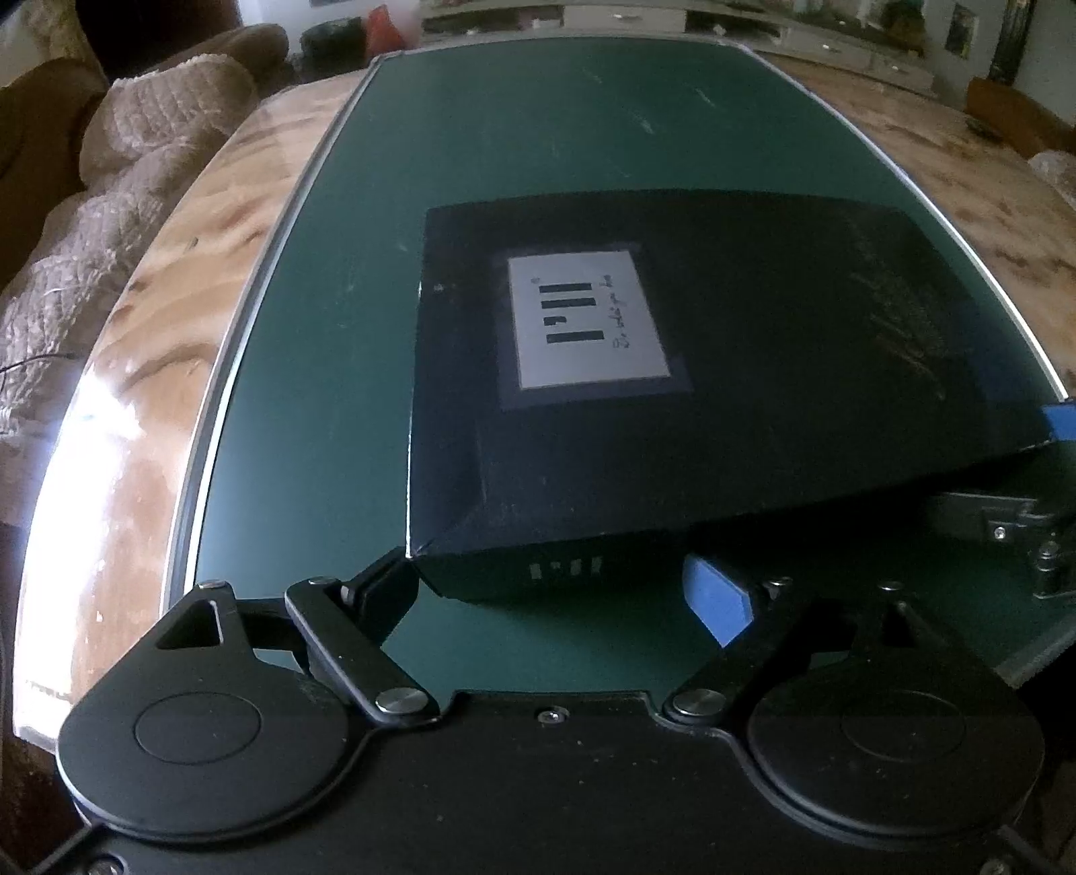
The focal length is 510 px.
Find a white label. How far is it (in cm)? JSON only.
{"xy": [589, 320], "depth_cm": 16.5}
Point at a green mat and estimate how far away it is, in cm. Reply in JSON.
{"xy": [539, 149], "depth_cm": 34.1}
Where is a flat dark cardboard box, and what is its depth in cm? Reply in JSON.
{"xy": [673, 377], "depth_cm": 15.2}
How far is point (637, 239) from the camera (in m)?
0.189
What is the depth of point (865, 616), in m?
0.077
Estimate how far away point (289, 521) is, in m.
0.191
